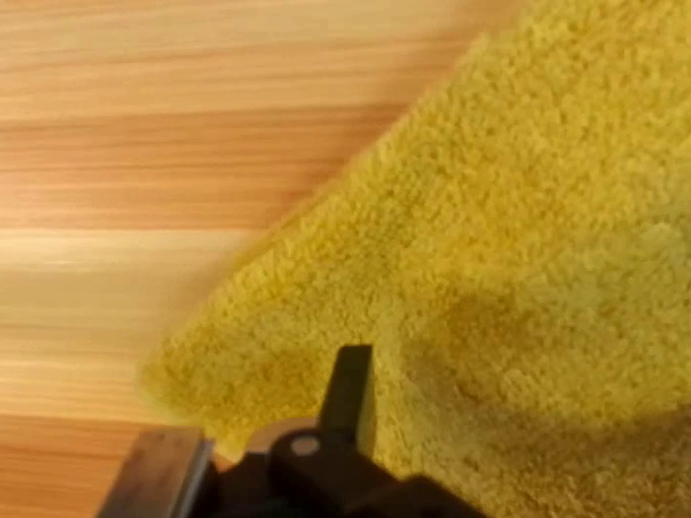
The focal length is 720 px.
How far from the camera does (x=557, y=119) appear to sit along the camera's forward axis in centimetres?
14.9

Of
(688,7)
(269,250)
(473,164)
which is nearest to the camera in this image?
(688,7)

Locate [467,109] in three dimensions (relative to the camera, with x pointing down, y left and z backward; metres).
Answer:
(-0.032, -0.026, -0.155)

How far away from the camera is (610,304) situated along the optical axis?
0.153 m

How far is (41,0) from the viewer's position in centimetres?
20.2

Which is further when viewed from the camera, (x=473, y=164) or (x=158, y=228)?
(x=158, y=228)

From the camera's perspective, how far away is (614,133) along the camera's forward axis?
0.478 feet

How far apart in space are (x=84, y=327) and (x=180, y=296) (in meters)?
0.036

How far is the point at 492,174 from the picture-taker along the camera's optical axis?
6.17 inches

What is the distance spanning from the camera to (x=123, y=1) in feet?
0.635

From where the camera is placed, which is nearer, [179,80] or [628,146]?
[628,146]

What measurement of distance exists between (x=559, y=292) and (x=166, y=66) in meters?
0.114

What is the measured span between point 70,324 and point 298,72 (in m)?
0.106

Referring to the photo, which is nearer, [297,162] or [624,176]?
[624,176]

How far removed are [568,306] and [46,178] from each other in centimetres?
14.8

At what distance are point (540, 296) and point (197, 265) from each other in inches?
3.83

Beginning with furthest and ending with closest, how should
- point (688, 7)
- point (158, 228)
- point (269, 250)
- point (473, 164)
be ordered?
point (158, 228)
point (269, 250)
point (473, 164)
point (688, 7)

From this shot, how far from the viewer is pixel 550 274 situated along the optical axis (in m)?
0.154

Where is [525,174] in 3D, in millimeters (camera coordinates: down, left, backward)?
(-18, -39, -154)

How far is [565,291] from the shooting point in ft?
0.506

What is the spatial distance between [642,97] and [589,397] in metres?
0.068

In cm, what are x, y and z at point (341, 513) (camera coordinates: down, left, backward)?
(3.4, 0.0, -9.6)

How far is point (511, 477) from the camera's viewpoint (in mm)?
174
